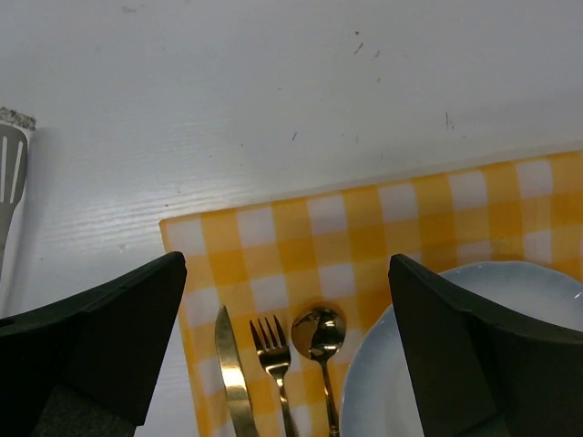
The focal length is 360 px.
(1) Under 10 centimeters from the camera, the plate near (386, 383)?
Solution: no
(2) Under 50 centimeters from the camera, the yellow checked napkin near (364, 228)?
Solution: yes
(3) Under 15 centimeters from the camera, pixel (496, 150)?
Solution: no
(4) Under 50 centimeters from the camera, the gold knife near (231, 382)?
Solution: yes
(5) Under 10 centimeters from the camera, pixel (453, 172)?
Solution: no
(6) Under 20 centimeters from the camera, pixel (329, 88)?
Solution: no
